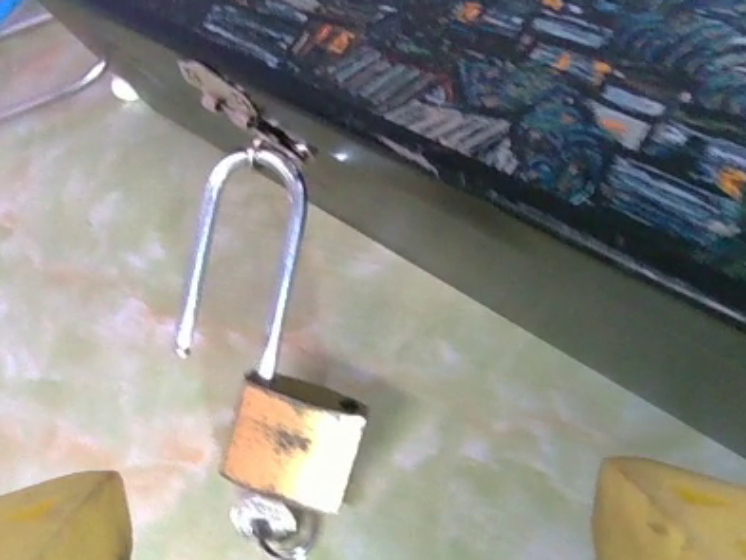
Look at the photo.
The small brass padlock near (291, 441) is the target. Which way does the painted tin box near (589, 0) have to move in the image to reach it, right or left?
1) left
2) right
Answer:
1
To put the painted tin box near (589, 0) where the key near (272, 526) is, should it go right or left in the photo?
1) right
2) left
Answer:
2
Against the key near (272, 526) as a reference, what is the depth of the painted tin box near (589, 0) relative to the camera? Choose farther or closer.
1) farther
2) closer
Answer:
2
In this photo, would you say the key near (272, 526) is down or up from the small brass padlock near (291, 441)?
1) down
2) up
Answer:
1
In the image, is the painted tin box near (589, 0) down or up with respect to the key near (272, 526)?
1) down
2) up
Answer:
2
